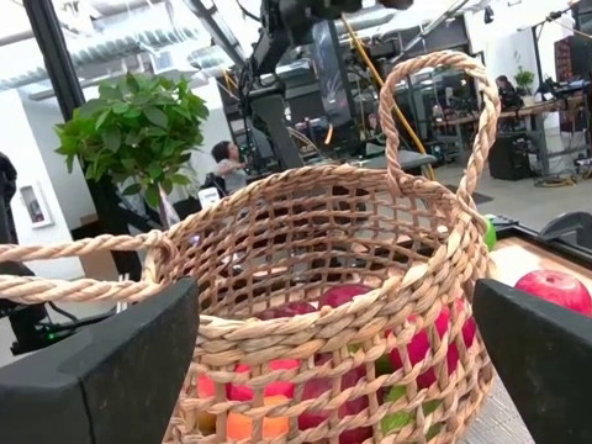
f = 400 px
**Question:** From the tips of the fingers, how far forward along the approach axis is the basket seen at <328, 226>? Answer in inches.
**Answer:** 13.7

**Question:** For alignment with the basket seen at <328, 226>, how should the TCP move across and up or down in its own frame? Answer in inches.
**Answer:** 0.6 right, 4.4 down

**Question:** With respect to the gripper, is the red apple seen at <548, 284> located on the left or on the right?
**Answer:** right

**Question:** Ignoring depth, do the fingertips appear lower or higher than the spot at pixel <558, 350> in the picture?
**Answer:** Higher.

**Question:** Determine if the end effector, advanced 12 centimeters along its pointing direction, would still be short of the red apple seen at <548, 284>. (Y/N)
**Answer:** Y.

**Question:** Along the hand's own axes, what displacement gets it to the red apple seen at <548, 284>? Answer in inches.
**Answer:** 9.2 right, 5.5 down, 10.2 forward

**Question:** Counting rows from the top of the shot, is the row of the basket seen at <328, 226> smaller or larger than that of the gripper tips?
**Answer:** Smaller.

